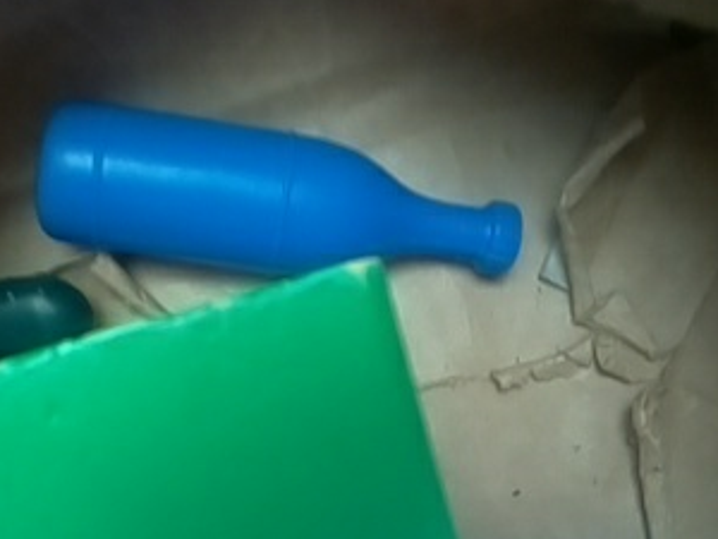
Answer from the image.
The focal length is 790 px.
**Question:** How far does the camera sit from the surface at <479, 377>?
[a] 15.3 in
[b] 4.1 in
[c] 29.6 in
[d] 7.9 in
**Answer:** [d]

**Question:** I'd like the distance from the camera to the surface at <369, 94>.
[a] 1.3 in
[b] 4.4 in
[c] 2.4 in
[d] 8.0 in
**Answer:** [d]

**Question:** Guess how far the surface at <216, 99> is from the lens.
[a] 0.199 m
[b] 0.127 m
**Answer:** [a]

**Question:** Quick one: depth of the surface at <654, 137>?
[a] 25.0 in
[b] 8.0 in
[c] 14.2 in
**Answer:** [b]

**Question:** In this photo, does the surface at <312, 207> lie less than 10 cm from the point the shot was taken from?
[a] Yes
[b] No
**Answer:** [b]

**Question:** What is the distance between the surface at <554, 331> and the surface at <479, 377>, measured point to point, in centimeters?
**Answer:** 2.1 cm

